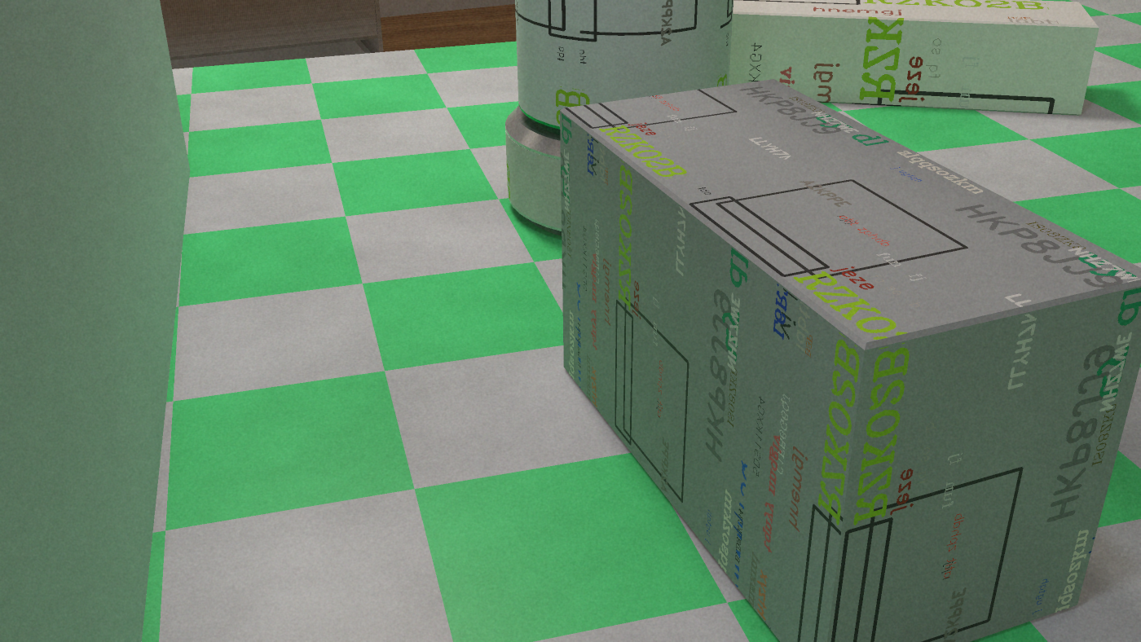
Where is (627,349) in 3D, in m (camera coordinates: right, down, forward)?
(0.014, 0.007, 0.275)

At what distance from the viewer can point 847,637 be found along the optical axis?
213 mm

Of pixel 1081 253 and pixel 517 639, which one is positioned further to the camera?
pixel 517 639

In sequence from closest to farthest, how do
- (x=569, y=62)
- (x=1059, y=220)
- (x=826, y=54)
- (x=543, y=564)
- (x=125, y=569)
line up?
1. (x=125, y=569)
2. (x=543, y=564)
3. (x=569, y=62)
4. (x=1059, y=220)
5. (x=826, y=54)

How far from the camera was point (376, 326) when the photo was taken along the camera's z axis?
347 mm

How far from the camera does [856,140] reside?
0.264 m

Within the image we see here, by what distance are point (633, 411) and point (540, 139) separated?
141 mm

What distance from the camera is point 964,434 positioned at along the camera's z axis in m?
0.200

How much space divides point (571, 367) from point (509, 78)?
28.7 centimetres

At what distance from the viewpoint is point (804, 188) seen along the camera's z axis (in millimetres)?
239

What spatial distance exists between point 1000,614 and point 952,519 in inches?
1.31

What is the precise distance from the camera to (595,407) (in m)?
0.306

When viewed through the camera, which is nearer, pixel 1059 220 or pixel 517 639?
pixel 517 639

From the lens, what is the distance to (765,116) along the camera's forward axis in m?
0.279

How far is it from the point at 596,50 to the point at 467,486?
157 mm

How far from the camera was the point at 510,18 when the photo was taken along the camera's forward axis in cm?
332.5

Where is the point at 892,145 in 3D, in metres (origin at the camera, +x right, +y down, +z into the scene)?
(0.073, -0.040, 0.261)

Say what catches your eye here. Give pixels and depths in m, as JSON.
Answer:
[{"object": "box", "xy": [920, 52], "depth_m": 0.511}]
